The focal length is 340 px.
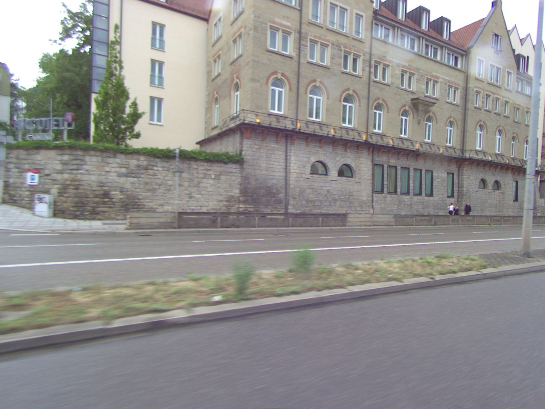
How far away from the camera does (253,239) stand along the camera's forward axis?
12712 millimetres

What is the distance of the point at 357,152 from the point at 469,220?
1112 cm

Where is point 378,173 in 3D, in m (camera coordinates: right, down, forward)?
(8.96, -2.48, 28.11)

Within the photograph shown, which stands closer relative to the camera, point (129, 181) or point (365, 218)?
point (129, 181)

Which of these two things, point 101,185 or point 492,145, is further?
point 492,145

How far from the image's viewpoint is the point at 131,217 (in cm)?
1509

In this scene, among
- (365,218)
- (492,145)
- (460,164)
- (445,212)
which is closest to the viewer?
(365,218)

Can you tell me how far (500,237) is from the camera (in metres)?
16.0

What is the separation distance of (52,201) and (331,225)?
1527 centimetres

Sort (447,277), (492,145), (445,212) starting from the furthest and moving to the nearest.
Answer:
(492,145) > (445,212) > (447,277)

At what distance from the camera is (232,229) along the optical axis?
1676 cm

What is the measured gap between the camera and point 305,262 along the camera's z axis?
6.38m

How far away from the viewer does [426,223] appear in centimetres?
2434

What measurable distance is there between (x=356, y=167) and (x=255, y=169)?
346 inches

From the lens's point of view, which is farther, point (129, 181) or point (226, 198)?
point (226, 198)

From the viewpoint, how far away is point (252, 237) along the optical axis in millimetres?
13235

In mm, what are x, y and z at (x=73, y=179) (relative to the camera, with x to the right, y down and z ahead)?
(-10215, -1214, 17367)

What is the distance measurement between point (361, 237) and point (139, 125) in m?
21.9

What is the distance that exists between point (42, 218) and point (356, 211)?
20437 mm

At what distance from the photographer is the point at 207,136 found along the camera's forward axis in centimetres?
2673

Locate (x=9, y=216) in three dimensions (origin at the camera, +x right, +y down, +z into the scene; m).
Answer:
(-12.24, 0.55, 15.82)

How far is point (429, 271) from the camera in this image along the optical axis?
22.1 feet

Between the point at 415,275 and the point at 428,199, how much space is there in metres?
27.0
